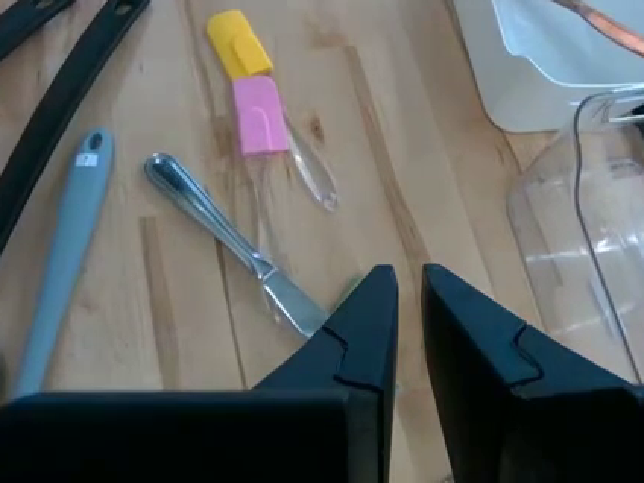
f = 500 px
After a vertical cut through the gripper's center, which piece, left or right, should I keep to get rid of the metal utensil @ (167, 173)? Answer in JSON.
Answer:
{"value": "right"}
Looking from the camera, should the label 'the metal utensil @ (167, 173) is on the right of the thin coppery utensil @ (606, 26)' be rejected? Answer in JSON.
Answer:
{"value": "yes"}
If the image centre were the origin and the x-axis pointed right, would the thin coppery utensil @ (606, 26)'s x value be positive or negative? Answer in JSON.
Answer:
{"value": "positive"}
